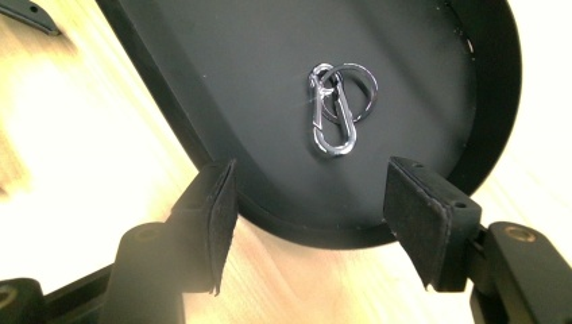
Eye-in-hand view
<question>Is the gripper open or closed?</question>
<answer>The gripper is open.</answer>
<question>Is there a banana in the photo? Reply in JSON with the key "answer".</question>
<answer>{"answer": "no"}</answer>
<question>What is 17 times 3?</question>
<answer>It's 51</answer>
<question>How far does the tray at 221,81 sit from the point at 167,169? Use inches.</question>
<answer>2.2</answer>
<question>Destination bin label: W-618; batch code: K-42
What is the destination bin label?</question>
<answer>W-618</answer>
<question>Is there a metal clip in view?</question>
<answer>Yes, there is a silver metal clip with a ring attached.</answer>
